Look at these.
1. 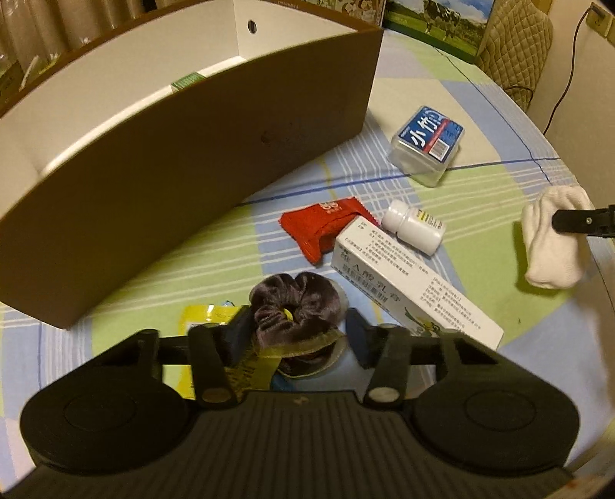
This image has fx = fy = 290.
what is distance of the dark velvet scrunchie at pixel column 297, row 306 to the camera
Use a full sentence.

In camera coordinates, the dark velvet scrunchie at pixel column 297, row 306 has a depth of 0.148 metres.

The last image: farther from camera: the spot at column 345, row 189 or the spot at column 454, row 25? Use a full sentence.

Seen from the camera, of the spot at column 345, row 189 and the spot at column 454, row 25 the further one is the spot at column 454, row 25.

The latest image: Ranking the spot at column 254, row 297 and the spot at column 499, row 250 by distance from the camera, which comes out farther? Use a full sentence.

As for the spot at column 254, row 297 and the spot at column 499, row 250, the farther away is the spot at column 499, row 250.

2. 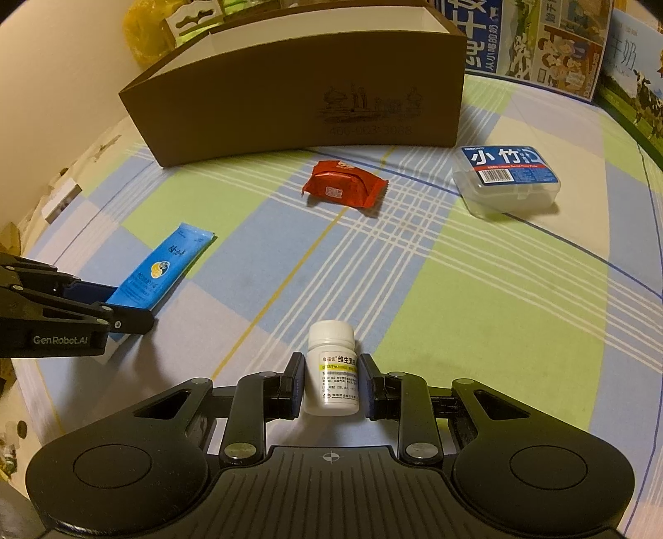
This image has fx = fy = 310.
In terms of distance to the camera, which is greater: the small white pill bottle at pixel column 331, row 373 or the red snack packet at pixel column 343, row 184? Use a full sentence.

Comparing the small white pill bottle at pixel column 331, row 373 with the red snack packet at pixel column 343, row 184, the object at greater depth is the red snack packet.

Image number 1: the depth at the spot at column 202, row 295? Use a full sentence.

The picture puts the spot at column 202, row 295 at a depth of 0.197 metres.

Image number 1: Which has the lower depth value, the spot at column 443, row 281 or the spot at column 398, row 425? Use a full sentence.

When the spot at column 443, row 281 and the spot at column 398, row 425 are compared by distance to the camera, the closer is the spot at column 398, row 425.

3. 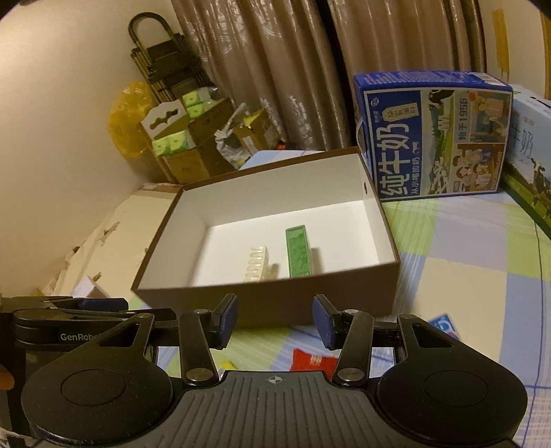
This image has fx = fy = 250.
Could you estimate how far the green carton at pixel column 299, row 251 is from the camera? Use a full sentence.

The distance between the lens and the green carton at pixel column 299, row 251 is 0.365 metres.

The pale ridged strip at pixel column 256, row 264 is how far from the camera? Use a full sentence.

The camera sees the pale ridged strip at pixel column 256, row 264 at a depth of 0.389 metres.

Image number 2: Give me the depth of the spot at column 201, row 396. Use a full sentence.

The spot at column 201, row 396 sits 0.079 metres from the camera.

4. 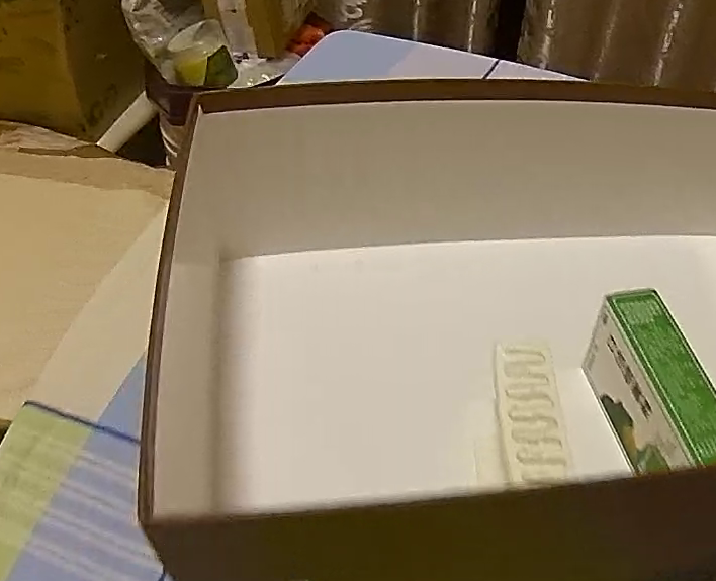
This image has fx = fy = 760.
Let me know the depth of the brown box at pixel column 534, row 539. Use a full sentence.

As far as I can tell, the brown box at pixel column 534, row 539 is 0.242 metres from the camera.

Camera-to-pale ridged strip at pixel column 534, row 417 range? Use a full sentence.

In camera coordinates, the pale ridged strip at pixel column 534, row 417 has a depth of 0.328 metres.

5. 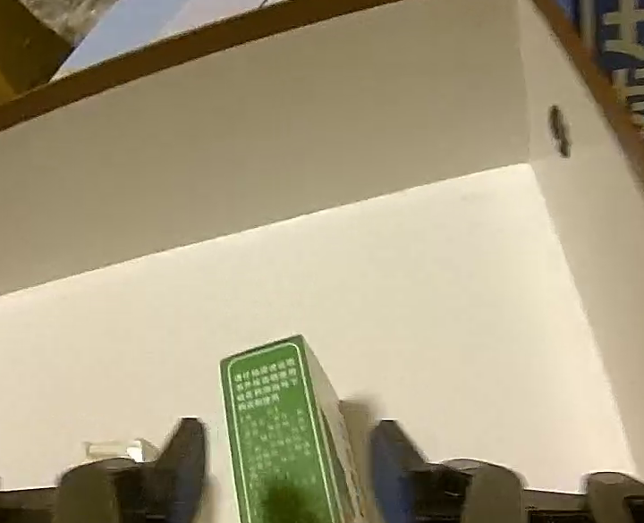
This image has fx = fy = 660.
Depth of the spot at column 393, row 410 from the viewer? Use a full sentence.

The z-distance from the camera to the spot at column 393, row 410 is 0.262 metres.

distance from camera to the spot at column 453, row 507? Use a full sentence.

The camera's distance to the spot at column 453, row 507 comes out to 0.094 metres.

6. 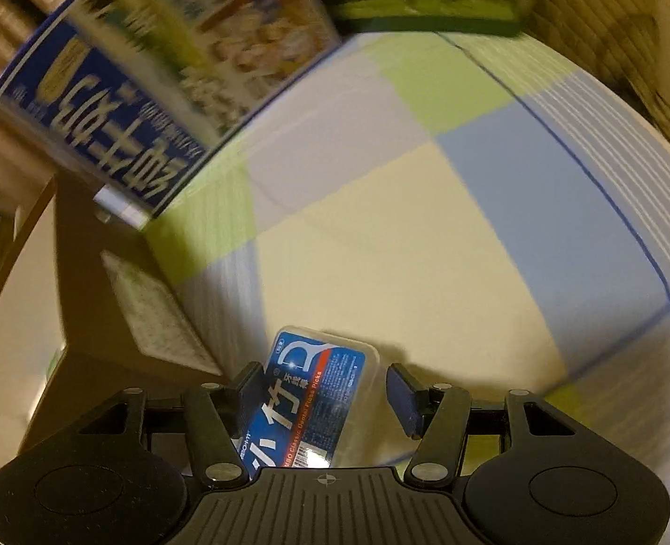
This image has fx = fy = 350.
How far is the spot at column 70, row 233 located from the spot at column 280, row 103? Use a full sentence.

From the spot at column 70, row 233 to the spot at column 280, row 103 it is 0.237 metres.

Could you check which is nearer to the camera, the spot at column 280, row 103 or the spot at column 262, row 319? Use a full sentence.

When the spot at column 280, row 103 and the spot at column 262, row 319 are compared by distance to the camera, the closer is the spot at column 262, row 319.

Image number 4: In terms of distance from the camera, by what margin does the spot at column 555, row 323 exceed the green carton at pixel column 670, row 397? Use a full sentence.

Measured from the camera, the spot at column 555, row 323 sits behind the green carton at pixel column 670, row 397 by 0.110 metres.

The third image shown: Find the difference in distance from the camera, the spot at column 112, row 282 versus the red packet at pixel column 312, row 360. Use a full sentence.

The range offset of the spot at column 112, row 282 beyond the red packet at pixel column 312, row 360 is 0.716 metres.

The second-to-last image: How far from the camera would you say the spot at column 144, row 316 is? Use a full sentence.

Looking through the camera, the spot at column 144, row 316 is about 0.324 metres away.

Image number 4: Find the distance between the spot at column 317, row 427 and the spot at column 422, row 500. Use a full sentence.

The Euclidean distance from the spot at column 317, row 427 to the spot at column 422, row 500 measures 0.171 metres.

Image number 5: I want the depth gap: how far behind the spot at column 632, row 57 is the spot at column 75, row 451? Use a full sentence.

Measured from the camera, the spot at column 75, row 451 sits behind the spot at column 632, row 57 by 0.038 metres.

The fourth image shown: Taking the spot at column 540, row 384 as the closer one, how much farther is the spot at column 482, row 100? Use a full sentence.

The distance from the camera to the spot at column 482, row 100 exceeds that to the spot at column 540, row 384 by 0.061 metres.

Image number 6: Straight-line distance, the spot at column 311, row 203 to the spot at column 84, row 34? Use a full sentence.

From the spot at column 311, row 203 to the spot at column 84, row 34 it is 0.246 metres.

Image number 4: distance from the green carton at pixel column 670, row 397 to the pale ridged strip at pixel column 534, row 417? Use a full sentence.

The distance from the green carton at pixel column 670, row 397 to the pale ridged strip at pixel column 534, row 417 is 0.064 metres.

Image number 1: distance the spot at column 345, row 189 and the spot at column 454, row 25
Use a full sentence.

In the real scene, the spot at column 345, row 189 and the spot at column 454, row 25 are separated by 0.446 metres, point to point.

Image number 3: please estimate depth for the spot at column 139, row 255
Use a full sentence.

As far as I can tell, the spot at column 139, row 255 is 1.078 metres from the camera.

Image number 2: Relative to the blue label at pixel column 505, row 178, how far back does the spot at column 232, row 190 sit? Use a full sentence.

The range offset of the spot at column 232, row 190 beyond the blue label at pixel column 505, row 178 is 0.081 metres.

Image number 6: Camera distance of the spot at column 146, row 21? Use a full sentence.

As far as I can tell, the spot at column 146, row 21 is 0.207 metres from the camera.

